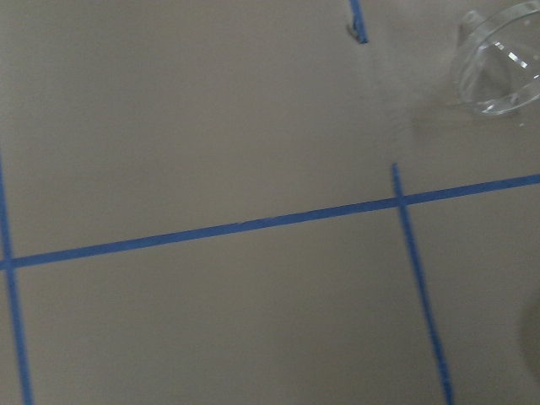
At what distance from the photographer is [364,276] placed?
0.398 m

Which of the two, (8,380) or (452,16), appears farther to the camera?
(452,16)

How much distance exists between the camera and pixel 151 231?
0.397m

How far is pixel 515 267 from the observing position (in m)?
0.404

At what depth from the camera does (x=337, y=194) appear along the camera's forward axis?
40.8cm

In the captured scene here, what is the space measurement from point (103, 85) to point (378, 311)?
369 mm

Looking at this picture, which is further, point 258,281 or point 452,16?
point 452,16

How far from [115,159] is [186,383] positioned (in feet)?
0.769

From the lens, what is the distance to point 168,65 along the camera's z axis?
1.376 ft

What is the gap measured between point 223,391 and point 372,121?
314mm

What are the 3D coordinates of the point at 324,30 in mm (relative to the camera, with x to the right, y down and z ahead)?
(59, -191, 431)

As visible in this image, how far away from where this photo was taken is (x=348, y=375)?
385 mm

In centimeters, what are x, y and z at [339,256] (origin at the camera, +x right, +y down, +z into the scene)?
(7.0, 5.2, 40.0)

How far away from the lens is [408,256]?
0.402 metres

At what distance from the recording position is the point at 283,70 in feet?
1.389

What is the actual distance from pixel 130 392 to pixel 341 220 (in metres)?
0.267

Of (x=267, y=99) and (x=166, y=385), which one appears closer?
(x=166, y=385)

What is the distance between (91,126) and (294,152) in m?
0.212

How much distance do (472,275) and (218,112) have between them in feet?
1.025

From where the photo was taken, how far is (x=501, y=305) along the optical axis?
0.399 metres

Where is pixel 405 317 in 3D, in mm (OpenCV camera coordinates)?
(136, 113, 394)
